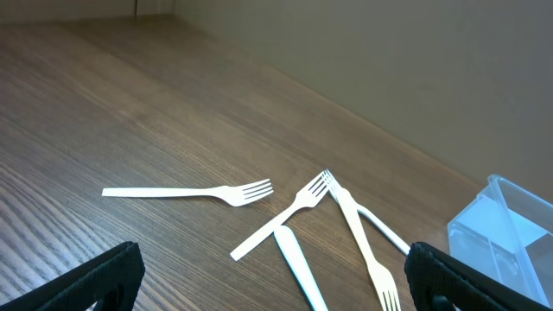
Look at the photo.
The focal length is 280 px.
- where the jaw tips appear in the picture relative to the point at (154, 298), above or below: above
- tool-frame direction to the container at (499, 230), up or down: down
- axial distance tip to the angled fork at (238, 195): 19.5 cm
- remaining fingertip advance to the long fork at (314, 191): 23.9 cm
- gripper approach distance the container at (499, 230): 17.1 cm
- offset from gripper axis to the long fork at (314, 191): right: 4.9 cm, down: 13.1 cm
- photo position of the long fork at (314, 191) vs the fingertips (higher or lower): higher
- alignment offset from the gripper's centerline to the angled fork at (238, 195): left: 4.3 cm, down: 10.8 cm
